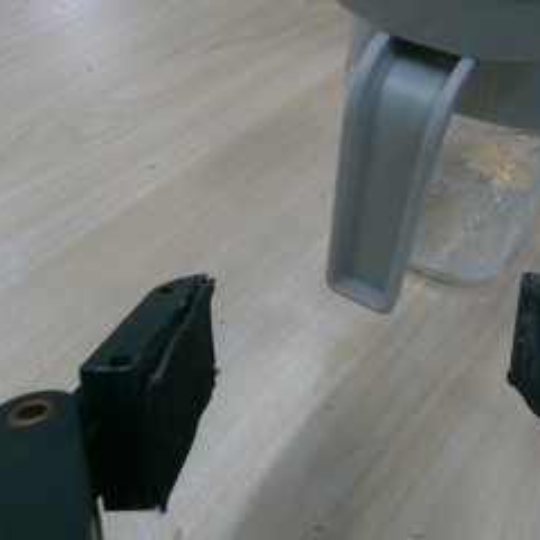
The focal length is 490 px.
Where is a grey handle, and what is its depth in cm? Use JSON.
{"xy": [408, 79], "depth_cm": 10.6}
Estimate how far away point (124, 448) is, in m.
0.07
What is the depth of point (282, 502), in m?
0.13
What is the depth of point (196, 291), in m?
0.09
